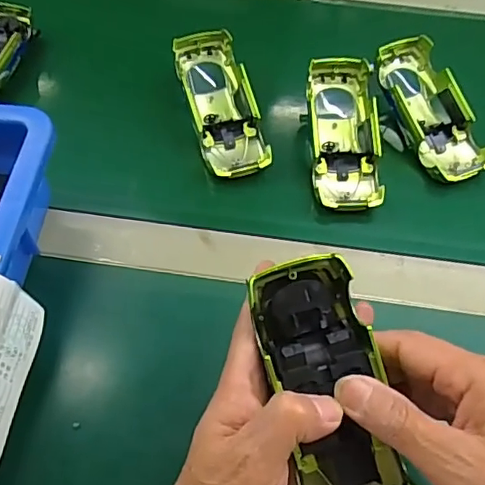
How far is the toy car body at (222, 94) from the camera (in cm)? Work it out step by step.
Opposite edges: (200, 32), (244, 176)
Real size ≈ 12.9 cm
Size in pixels = sqrt((244 - 200)^2 + (176 - 32)^2) = 151 px
Focal length ≈ 540 px
Distance from the camera = focal length * real size / size in pixels = 540 * 12.9 / 151 = 46.1 cm
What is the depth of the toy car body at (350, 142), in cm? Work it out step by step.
Opposite edges: (338, 57), (350, 211)
Real size ≈ 12.7 cm
Size in pixels = sqrt((350 - 338)^2 + (211 - 57)^2) = 154 px
Distance from the camera = focal length * real size / size in pixels = 540 * 12.7 / 154 = 44.5 cm
